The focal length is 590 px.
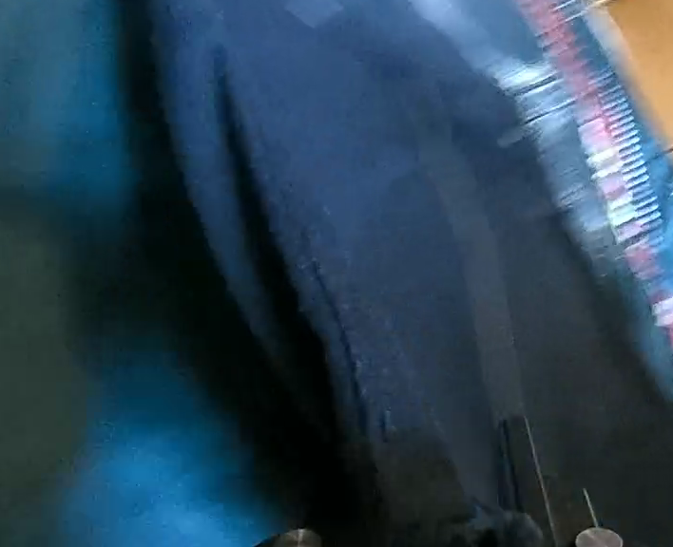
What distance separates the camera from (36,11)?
169 millimetres

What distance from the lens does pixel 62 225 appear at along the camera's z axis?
155mm

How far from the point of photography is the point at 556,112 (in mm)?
804

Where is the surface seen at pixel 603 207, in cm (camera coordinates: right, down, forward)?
(38.0, -9.8, 77.3)

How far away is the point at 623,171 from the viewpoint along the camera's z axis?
96.2 cm

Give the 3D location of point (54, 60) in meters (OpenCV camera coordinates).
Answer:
(-0.097, -0.069, 0.170)

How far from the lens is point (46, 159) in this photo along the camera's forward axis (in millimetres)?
158

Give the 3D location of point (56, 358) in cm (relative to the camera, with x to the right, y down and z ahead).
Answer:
(-7.5, 2.1, 14.0)

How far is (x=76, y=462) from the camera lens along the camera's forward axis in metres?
0.132

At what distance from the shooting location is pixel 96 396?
0.473 feet

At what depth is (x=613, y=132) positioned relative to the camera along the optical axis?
0.995 m

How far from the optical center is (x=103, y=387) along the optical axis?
0.147m
